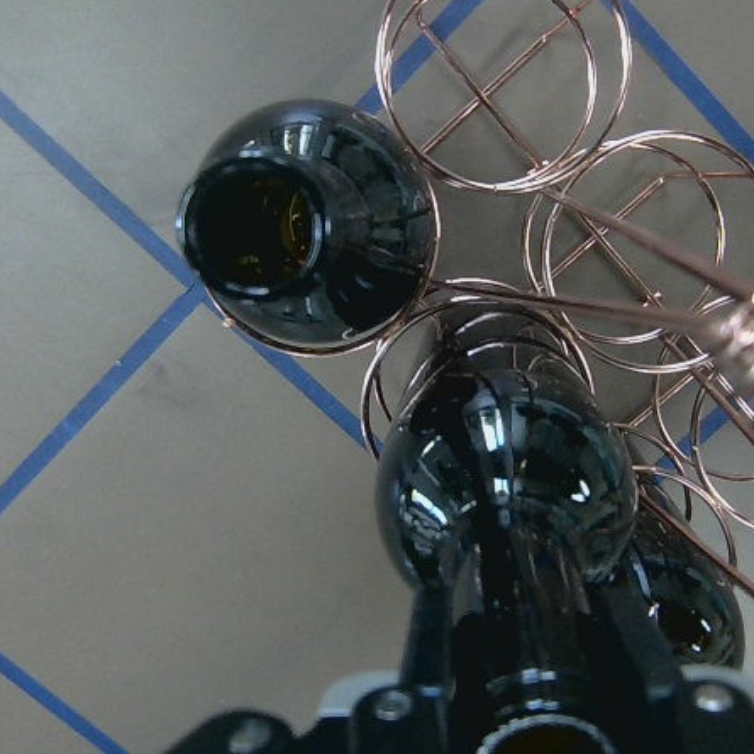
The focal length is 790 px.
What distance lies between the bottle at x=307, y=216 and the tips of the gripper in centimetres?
11.0 centimeters
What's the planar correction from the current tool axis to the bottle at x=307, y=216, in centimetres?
left: 5.2 centimeters / up: 8.6 centimeters
